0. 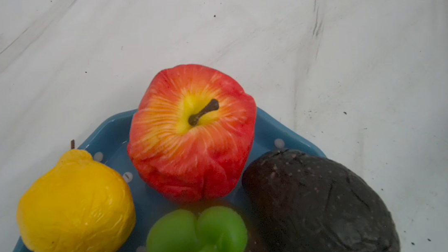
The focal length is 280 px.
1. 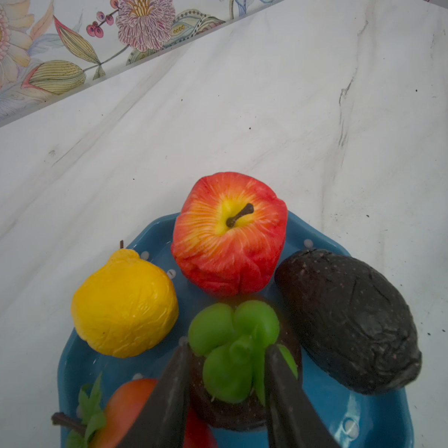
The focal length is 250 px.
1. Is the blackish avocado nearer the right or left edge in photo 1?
Right
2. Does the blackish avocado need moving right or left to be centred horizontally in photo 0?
Left
